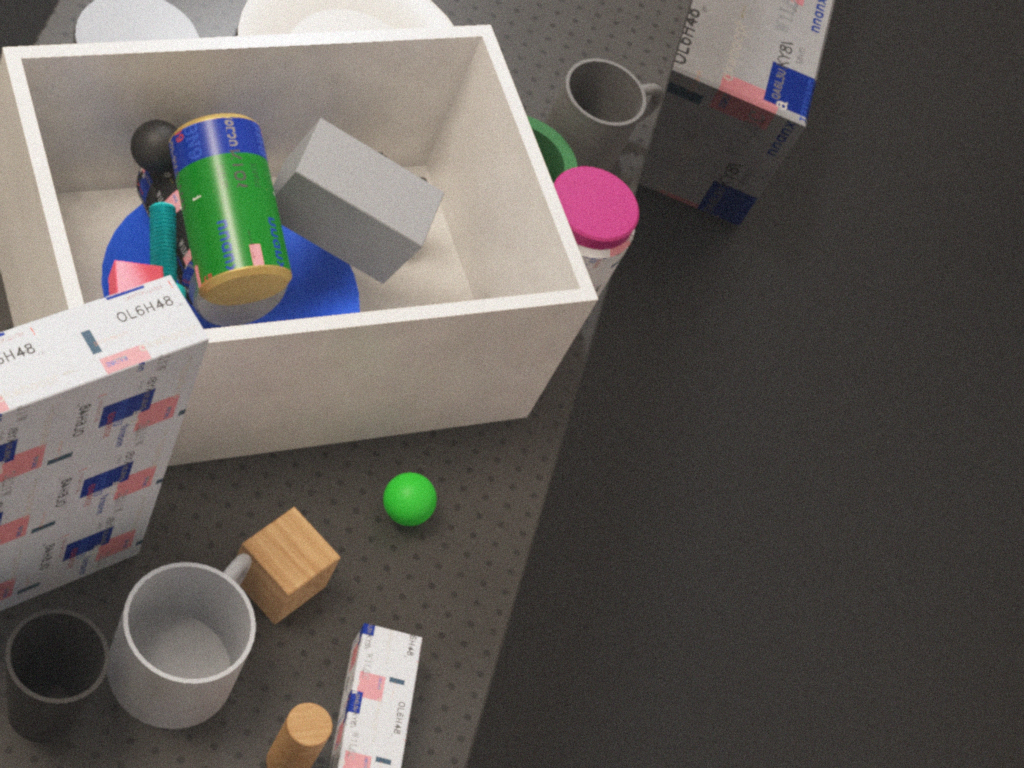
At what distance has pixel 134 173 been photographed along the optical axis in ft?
5.181

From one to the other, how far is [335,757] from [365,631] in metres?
0.092

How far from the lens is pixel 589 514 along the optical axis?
232.6 cm

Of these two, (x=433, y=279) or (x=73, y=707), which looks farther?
(x=433, y=279)

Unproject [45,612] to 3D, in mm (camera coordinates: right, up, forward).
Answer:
(-300, -147, 1290)

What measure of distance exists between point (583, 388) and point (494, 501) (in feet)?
2.894

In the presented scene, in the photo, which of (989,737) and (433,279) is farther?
(989,737)

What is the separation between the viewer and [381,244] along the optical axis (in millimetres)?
1479

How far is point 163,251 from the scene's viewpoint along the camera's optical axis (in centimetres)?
145.2

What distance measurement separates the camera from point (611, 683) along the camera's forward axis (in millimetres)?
2217

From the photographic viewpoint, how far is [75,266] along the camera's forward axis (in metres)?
1.540

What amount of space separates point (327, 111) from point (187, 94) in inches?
4.88

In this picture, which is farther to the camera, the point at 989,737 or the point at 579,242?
the point at 989,737

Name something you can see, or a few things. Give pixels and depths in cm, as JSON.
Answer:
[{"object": "can", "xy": [229, 209], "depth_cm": 138.0}, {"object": "cube", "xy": [286, 565], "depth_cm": 140.6}]

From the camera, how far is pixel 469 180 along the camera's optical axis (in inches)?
63.80

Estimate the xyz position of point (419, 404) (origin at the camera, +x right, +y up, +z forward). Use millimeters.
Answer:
(-70, -16, 1519)

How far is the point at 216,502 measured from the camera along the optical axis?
4.832 feet

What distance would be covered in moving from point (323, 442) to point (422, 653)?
0.182m
